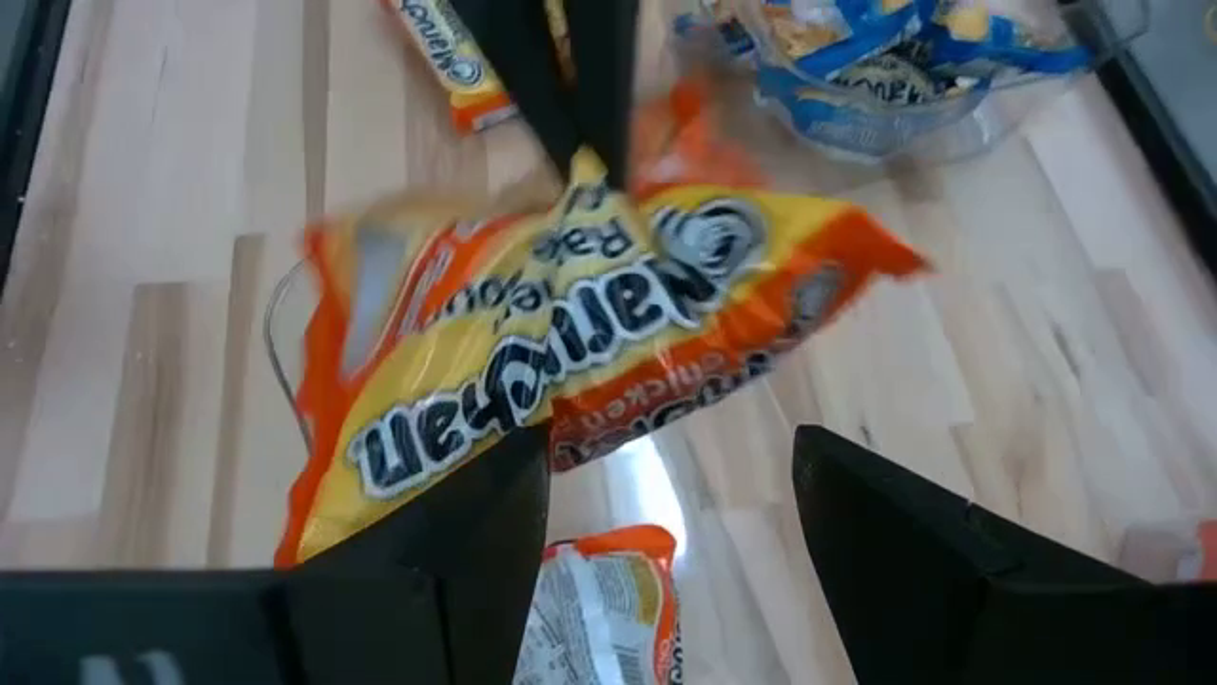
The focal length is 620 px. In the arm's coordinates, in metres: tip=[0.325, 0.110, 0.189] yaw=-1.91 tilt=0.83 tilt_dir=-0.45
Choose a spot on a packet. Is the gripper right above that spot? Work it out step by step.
Packet: at (584, 314)
Going straight down, the gripper lands at: (597, 563)
Gap right in the image ≈ -0.017 m
Gap up in the image ≈ 0.021 m
Image right, in the arm's axes = (cos(yaw), sin(yaw)) = (cos(-1.91), sin(-1.91)) = (-0.333, -0.943)
Image up, in the arm's axes = (-sin(yaw), cos(yaw)) = (0.943, -0.333)
Move = gap right × image right + gap up × image up = -0.017 × (-0.333, -0.943) + 0.021 × (0.943, -0.333) = (0.025, 0.009) m
New position = tip + move = (0.325, 0.110) + (0.025, 0.009) = (0.350, 0.119) m
Length of the move = √(0.025² + 0.009²) = 0.027 m
Lined up (within 0.02 m)? 0.027 ≥ 0.02, so no
